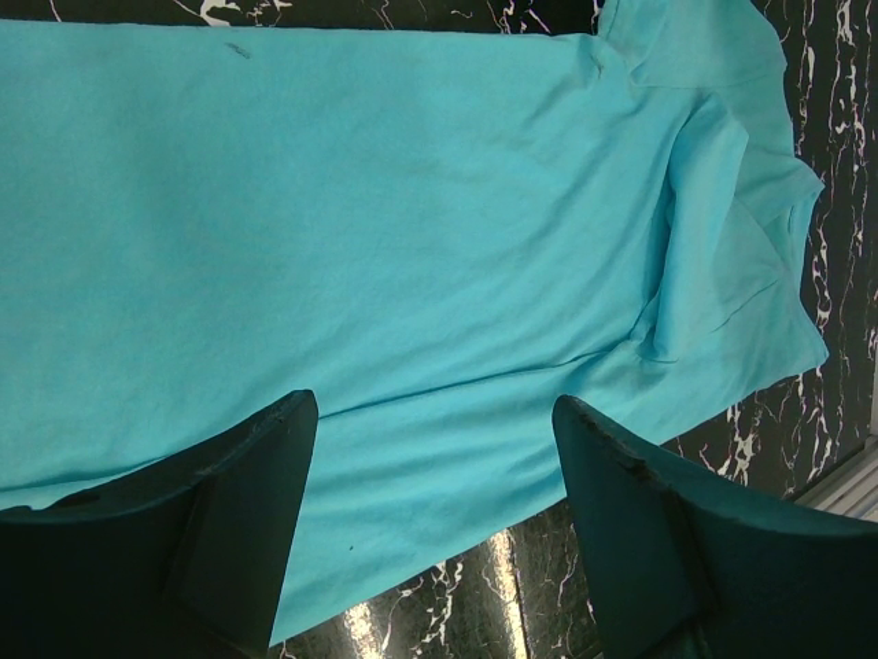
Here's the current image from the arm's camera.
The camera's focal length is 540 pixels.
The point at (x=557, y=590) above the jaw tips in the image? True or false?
false
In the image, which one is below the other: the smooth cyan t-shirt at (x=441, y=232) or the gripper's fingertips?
the gripper's fingertips
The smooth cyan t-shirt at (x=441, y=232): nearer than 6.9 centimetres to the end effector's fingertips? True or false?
false
